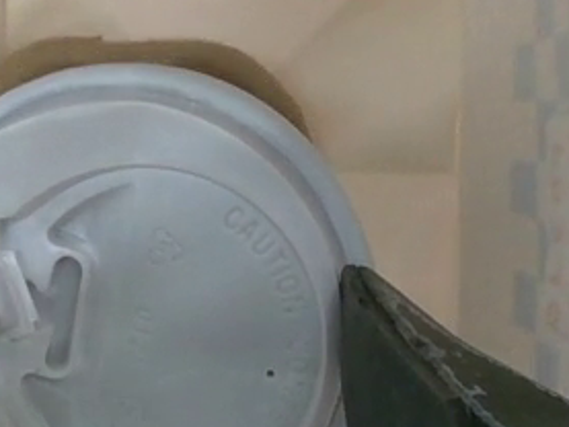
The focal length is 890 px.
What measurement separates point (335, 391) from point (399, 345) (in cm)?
4.6

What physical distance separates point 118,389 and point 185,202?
0.035 metres

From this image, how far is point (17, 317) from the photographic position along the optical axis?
0.147 m

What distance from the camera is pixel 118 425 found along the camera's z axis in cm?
15.5

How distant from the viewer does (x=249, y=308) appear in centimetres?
15.4

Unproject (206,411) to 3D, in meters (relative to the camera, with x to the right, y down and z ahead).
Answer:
(-0.014, 0.034, 0.156)

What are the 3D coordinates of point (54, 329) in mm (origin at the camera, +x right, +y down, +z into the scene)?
(-40, 20, 152)

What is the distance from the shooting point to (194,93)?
15.0cm

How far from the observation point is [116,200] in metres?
0.150

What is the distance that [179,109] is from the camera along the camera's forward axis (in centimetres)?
14.8

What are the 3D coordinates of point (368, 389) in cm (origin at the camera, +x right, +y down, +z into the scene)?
(1.1, 2.4, 12.6)

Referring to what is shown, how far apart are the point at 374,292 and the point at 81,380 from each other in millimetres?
56

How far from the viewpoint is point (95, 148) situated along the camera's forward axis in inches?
5.80

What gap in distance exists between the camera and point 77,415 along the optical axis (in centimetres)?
15.5

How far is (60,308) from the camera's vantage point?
15.1cm
